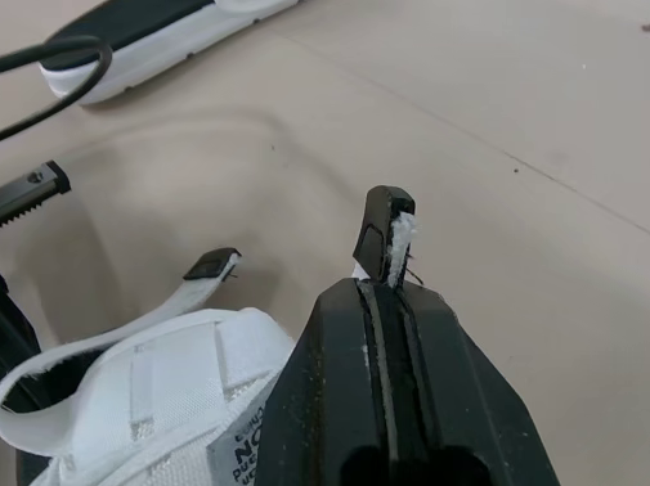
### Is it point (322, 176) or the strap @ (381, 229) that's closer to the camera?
the strap @ (381, 229)

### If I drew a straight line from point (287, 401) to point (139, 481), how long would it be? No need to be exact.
2 in

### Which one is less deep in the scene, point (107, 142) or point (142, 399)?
point (142, 399)

